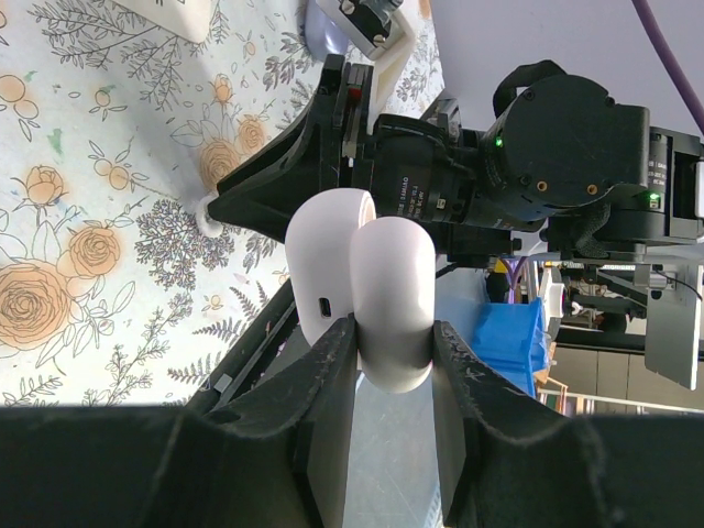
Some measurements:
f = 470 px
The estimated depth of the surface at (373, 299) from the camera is 12.6 cm.
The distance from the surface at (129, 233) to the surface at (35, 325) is 6.7 cm.
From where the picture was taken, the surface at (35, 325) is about 24.0 cm away.
